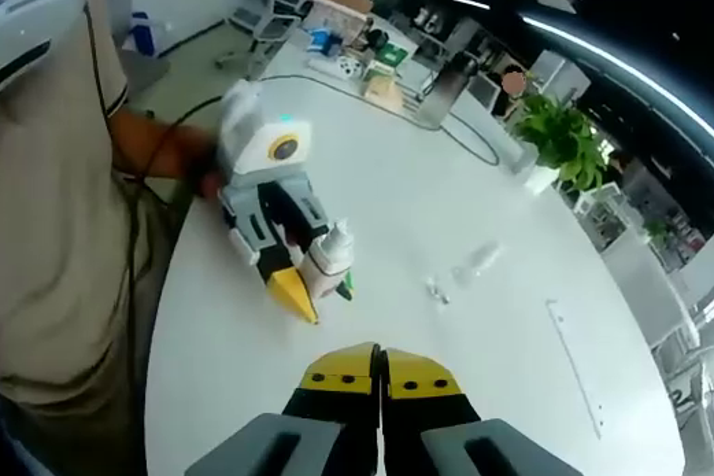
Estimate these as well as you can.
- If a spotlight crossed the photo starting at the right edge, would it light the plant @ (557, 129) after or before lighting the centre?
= before
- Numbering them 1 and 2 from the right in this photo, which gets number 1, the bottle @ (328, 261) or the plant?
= the plant
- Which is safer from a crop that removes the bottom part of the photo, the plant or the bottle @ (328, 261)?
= the plant
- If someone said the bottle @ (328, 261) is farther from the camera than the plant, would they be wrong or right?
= wrong
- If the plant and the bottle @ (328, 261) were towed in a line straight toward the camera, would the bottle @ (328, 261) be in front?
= yes
